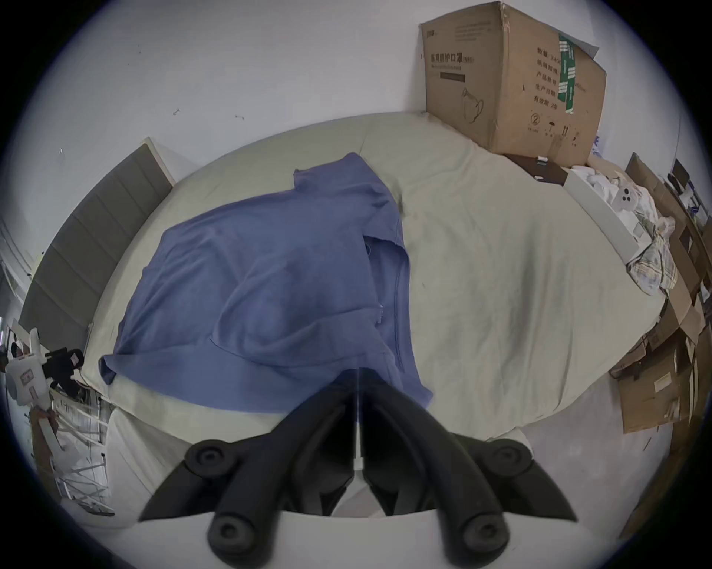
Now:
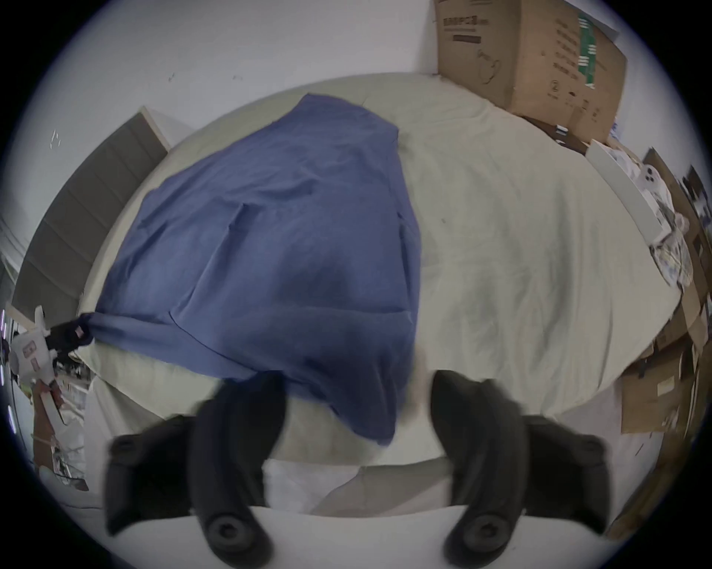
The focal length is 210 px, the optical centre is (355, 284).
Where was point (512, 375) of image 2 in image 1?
[474, 401]
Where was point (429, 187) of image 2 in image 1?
[413, 253]
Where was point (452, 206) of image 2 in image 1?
[431, 270]
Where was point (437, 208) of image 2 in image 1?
[418, 273]
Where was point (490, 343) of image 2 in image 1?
[455, 379]
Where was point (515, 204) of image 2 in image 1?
[486, 260]
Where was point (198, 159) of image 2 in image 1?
[208, 205]
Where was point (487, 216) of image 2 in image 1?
[459, 276]
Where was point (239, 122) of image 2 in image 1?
[243, 168]
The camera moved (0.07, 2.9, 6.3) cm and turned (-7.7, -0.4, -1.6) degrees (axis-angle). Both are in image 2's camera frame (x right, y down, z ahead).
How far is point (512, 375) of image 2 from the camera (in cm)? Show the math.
Same point in image 1: (474, 401)
Lens distortion: too large to triangulate
Estimated depth ≈ 11.8 cm
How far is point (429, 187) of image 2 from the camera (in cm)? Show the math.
Same point in image 1: (413, 253)
Lens distortion: too large to triangulate
Estimated depth ≈ 20.5 cm
